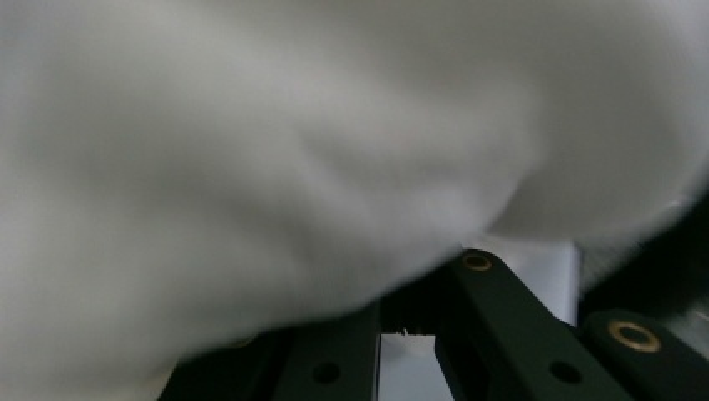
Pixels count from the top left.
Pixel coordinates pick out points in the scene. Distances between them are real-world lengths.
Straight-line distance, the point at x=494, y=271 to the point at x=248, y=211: 2 inches.
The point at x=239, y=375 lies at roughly 2 inches from the camera.
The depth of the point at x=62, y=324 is 2 inches.
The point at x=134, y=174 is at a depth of 2 inches.
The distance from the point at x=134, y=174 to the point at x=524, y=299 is 3 inches.
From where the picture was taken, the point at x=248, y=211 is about 2 inches away.
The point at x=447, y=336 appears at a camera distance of 3 inches.
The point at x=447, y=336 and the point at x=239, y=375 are 2 inches apart.
